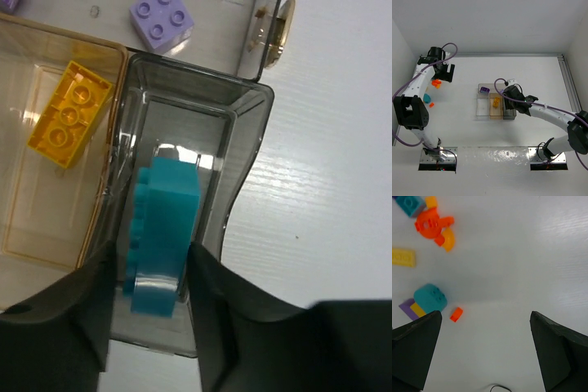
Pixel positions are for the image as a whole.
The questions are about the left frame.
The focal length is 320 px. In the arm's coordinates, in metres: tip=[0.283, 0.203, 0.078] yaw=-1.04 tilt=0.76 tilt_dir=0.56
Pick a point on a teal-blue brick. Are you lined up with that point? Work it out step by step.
Teal-blue brick: at (164, 228)
Going straight down, the gripper lands at: (151, 248)
Offset right in the picture ≈ 0.006 m
Offset up in the picture ≈ 0.013 m
Picture right, in the arm's axes = (cos(yaw), sin(yaw)) = (cos(-1.04), sin(-1.04)) = (0.506, -0.862)
Picture up, in the arm's axes = (-sin(yaw), cos(yaw)) = (0.862, 0.506)
Move = offset right × picture right + offset up × picture up = 0.006 × (0.506, -0.862) + 0.013 × (0.862, 0.506) = (0.014, 0.001) m
Goal = tip + move = (0.283, 0.203) + (0.014, 0.001) = (0.297, 0.204) m
Length of the move = √(0.014² + 0.001²) = 0.014 m
Lined up (within 0.02 m)? 0.014 < 0.02, so yes
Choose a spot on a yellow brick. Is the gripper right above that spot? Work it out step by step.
Yellow brick: at (70, 112)
Going straight down, the gripper lands at: (151, 248)
Offset right in the picture ≈ -0.055 m
Offset up in the picture ≈ 0.075 m
Picture right, in the arm's axes = (cos(yaw), sin(yaw)) = (cos(-1.04), sin(-1.04)) = (0.506, -0.862)
Picture up, in the arm's axes = (-sin(yaw), cos(yaw)) = (0.862, 0.506)
Move = offset right × picture right + offset up × picture up = -0.055 × (0.506, -0.862) + 0.075 × (0.862, 0.506) = (0.037, 0.085) m
Goal = tip + move = (0.283, 0.203) + (0.037, 0.085) = (0.320, 0.288) m
Length of the move = √(0.037² + 0.085²) = 0.093 m
Lined up (within 0.02 m)? 0.093 ≥ 0.02, so no
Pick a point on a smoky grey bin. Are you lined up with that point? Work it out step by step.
Smoky grey bin: at (233, 106)
Going straight down, the gripper lands at: (151, 248)
Offset right in the picture ≈ 0.054 m
Offset up in the picture ≈ 0.081 m
Picture right, in the arm's axes = (cos(yaw), sin(yaw)) = (cos(-1.04), sin(-1.04)) = (0.506, -0.862)
Picture up, in the arm's axes = (-sin(yaw), cos(yaw)) = (0.862, 0.506)
Move = offset right × picture right + offset up × picture up = 0.054 × (0.506, -0.862) + 0.081 × (0.862, 0.506) = (0.097, -0.006) m
Goal = tip + move = (0.283, 0.203) + (0.097, -0.006) = (0.380, 0.197) m
Length of the move = √(0.097² + (-0.006)²) = 0.097 m
Lined up (within 0.02 m)? 0.097 ≥ 0.02, so no
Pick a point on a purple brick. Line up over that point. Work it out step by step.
Purple brick: at (161, 20)
Going straight down, the gripper lands at: (151, 248)
Offset right in the picture ≈ 0.005 m
Offset up in the picture ≈ 0.134 m
Picture right, in the arm's axes = (cos(yaw), sin(yaw)) = (cos(-1.04), sin(-1.04)) = (0.506, -0.862)
Picture up, in the arm's axes = (-sin(yaw), cos(yaw)) = (0.862, 0.506)
Move = offset right × picture right + offset up × picture up = 0.005 × (0.506, -0.862) + 0.134 × (0.862, 0.506) = (0.118, 0.063) m
Goal = tip + move = (0.283, 0.203) + (0.118, 0.063) = (0.401, 0.266) m
Length of the move = √(0.118² + 0.063²) = 0.134 m
Lined up before the move (within 0.02 m)? 0.134 ≥ 0.02, so no
